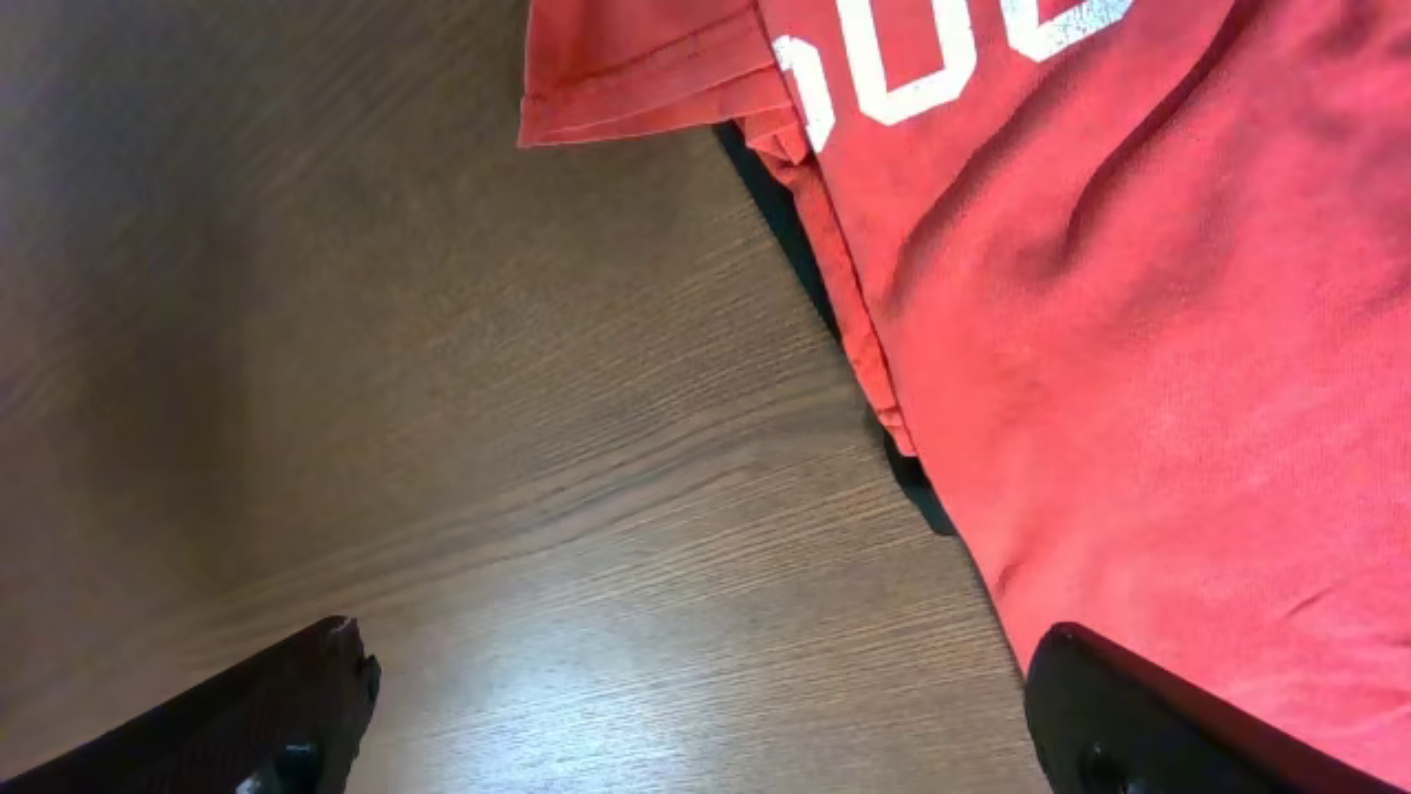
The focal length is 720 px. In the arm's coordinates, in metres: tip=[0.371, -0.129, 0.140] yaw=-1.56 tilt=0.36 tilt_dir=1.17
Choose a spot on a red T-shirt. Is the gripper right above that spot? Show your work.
Red T-shirt: at (1094, 175)
Spot straight below the gripper: (851, 379)
Error right in the picture: about 0.057 m
Error up in the picture: about 0.062 m
Picture right, in the arm's axes = (cos(yaw), sin(yaw)) = (cos(-1.56), sin(-1.56)) = (0.011, -1.000)
Picture up, in the arm's axes = (-sin(yaw), cos(yaw)) = (1.000, 0.011)
Move = error right * picture right + error up * picture up = 0.057 * (0.011, -1.000) + 0.062 * (1.000, 0.011) = (0.063, -0.056) m
New position = tip + move = (0.371, -0.129) + (0.063, -0.056) = (0.434, -0.185) m
Distance to move = sqrt(0.063^2 + (-0.056)^2) = 0.084 m
Lined up (within 0.02 m)? 0.084 >= 0.02, so no
